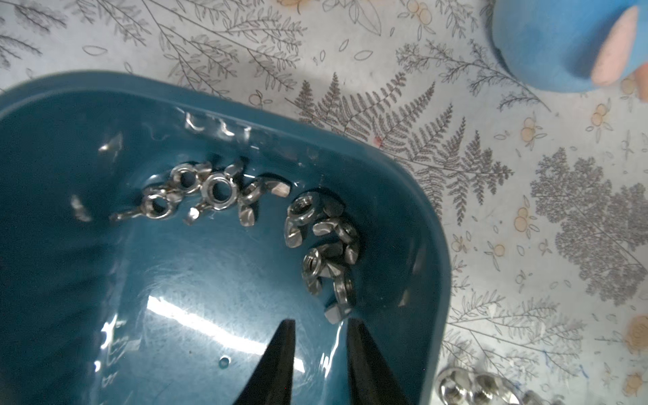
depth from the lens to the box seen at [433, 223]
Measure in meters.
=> 0.081
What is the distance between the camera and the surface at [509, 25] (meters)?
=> 0.132
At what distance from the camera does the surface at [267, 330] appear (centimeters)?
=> 13.6
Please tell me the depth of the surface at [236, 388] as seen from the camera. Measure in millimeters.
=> 135
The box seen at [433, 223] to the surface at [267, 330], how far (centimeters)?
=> 11.1
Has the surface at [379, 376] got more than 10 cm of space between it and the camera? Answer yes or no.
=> no
